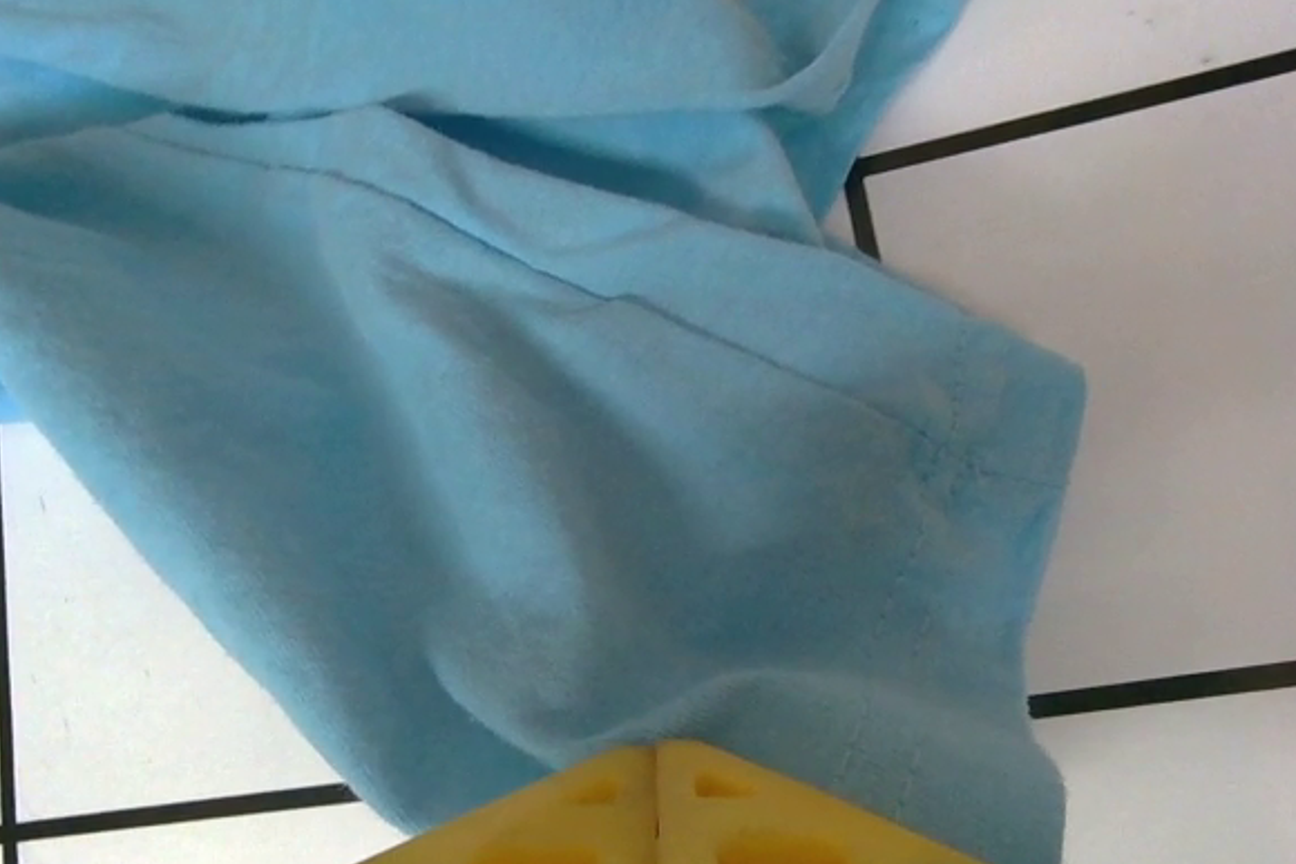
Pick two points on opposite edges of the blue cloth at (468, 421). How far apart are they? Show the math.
Real size ≈ 16.9 cm
Edges: (36, 421), (1078, 421)
Size in the image = 1078 - 36 = 1042 px
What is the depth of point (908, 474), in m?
0.15
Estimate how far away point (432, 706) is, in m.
0.14
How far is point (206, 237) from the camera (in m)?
0.18
